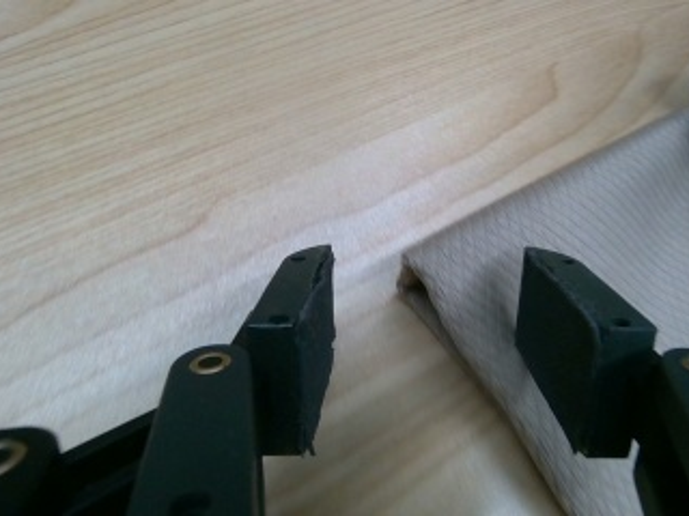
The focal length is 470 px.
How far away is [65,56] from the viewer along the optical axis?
14.6 cm

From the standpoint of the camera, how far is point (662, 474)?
0.060m

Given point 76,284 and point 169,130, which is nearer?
point 76,284

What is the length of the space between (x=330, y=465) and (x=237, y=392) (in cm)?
5.1

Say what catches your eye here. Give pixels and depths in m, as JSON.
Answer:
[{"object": "cloth", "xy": [657, 235], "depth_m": 0.130}]

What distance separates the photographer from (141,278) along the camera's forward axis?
0.386ft

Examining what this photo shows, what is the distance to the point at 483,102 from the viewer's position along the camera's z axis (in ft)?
0.507

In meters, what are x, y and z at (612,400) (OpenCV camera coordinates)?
(0.040, 0.021, 0.067)

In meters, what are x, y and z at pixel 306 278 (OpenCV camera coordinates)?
(-0.007, 0.004, 0.084)

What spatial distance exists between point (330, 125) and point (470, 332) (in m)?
0.079

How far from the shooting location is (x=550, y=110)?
0.512 ft

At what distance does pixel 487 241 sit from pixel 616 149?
66mm

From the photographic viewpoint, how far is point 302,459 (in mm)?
104

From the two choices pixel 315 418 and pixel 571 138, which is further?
pixel 571 138

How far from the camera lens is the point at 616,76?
16.8 centimetres

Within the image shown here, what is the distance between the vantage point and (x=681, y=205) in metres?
0.136

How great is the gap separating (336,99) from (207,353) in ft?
0.338
